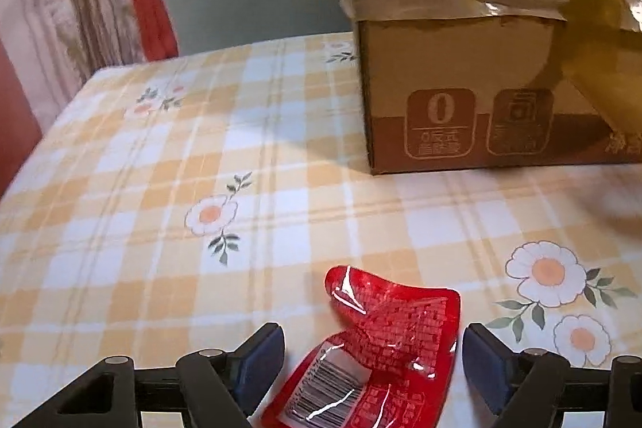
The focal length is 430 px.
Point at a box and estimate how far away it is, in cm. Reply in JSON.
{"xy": [576, 0], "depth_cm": 16.5}
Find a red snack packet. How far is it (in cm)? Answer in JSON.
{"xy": [369, 389], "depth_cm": 14.0}
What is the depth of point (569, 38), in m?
0.179
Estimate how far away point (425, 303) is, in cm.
16.0
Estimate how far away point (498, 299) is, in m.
0.181
